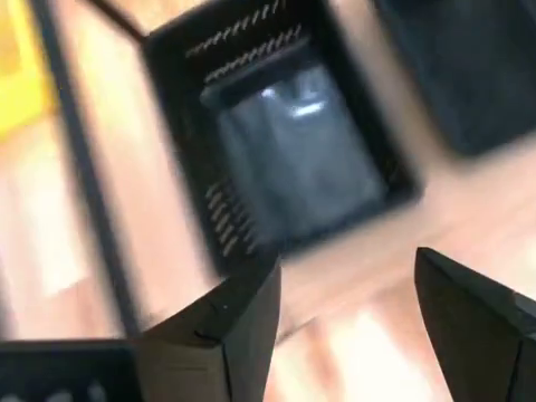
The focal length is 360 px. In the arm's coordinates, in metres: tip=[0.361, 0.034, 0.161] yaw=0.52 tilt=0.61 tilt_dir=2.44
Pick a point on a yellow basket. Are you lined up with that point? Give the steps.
Yellow basket: at (3, 95)
Going straight down, the gripper lands at: (381, 272)
Error right in the image ≈ -0.322 m
Error up in the image ≈ 0.154 m
Image right, in the arm's axes = (cos(yaw), sin(yaw)) = (cos(0.52), sin(0.52)) = (0.868, 0.497)
Image up, in the arm's axes = (-sin(yaw), cos(yaw)) = (-0.497, 0.868)
Move = error right × image right + error up × image up = -0.322 × (0.868, 0.497) + 0.154 × (-0.497, 0.868) = (-0.356, -0.026) m
Goal = tip + move = (0.361, 0.034) + (-0.356, -0.026) = (0.005, 0.008) m
Distance to move = √((-0.356)² + (-0.026)²) = 0.357 m
Lined up (within 0.02 m)? 0.357 ≥ 0.02, so no
